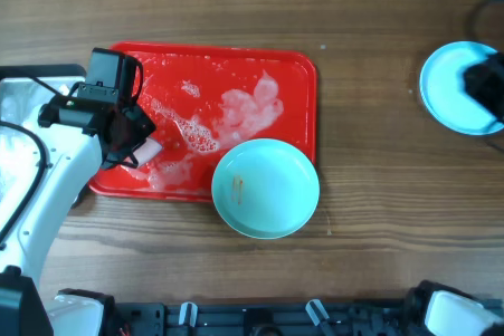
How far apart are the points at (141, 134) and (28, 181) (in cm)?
27.0
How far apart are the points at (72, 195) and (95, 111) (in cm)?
9.9
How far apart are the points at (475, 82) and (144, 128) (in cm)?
45.5
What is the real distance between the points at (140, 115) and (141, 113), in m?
0.004
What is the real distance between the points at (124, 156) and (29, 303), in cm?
35.5
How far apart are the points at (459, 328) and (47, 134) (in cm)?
50.8
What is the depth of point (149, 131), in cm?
74.7
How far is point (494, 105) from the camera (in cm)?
64.8
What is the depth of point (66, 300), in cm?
63.5
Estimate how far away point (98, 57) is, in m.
0.629
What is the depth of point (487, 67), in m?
0.649
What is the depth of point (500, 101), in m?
0.633
